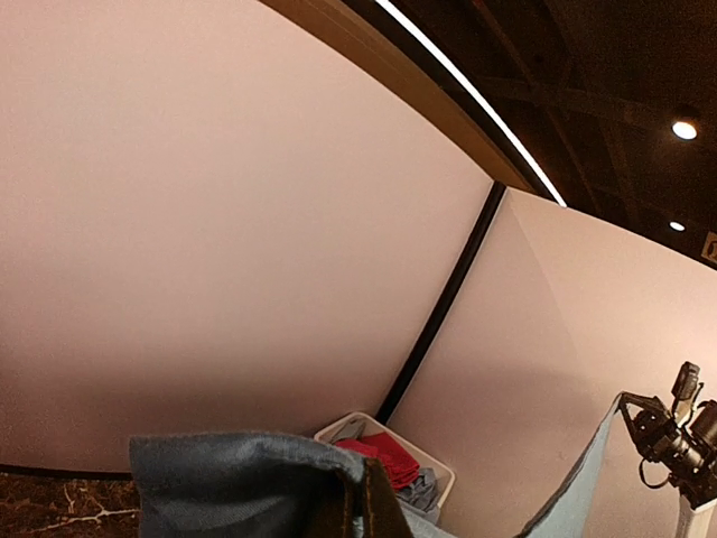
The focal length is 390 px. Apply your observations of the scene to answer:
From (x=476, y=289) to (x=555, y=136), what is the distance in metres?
2.77

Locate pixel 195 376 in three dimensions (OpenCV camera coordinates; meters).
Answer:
(-0.300, 0.206, 0.693)

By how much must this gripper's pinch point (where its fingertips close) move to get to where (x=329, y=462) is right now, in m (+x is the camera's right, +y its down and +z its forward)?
(-0.007, -0.008, -0.008)

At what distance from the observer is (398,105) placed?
2.394 feet

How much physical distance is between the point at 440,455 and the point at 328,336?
1.620 ft

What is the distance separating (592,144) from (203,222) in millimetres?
3408

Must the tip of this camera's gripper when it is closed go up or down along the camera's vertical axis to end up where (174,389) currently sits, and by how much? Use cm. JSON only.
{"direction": "down", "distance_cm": 17.8}

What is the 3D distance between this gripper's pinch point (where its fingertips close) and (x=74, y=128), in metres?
0.56

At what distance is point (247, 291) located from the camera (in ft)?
2.28

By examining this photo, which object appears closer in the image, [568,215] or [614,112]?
[568,215]

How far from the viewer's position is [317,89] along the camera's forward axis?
0.62 metres

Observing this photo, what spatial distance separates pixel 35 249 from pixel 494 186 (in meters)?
1.08

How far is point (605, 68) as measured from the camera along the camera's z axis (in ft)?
6.42

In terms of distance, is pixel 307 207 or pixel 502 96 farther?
pixel 502 96

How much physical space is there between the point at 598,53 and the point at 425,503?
2689mm

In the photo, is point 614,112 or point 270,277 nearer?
point 270,277

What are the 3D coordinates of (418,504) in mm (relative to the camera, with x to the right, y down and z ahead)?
(174, 589, 834)

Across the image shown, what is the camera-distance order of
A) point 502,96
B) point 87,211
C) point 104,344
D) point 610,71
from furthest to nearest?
point 502,96
point 610,71
point 104,344
point 87,211

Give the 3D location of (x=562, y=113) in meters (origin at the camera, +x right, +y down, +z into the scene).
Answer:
(1.777, -1.299, 2.674)

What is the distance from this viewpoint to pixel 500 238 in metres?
0.99

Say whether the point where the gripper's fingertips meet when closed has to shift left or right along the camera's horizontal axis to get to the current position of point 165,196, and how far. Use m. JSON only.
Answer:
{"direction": "left", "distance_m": 0.284}

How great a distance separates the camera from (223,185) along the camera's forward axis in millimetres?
590

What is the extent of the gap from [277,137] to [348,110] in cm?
15.2

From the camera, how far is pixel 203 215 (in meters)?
0.59

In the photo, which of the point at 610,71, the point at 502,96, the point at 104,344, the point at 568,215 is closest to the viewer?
the point at 104,344

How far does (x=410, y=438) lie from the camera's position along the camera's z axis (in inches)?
42.05

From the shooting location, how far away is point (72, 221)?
1.511 feet
